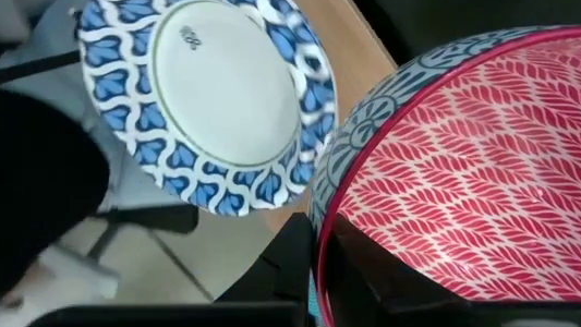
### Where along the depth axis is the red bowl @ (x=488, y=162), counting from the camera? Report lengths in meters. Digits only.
0.134

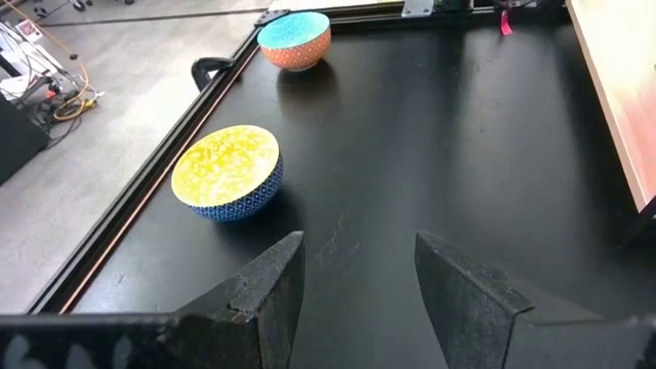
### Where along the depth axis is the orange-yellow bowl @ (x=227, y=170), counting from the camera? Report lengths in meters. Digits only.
0.409

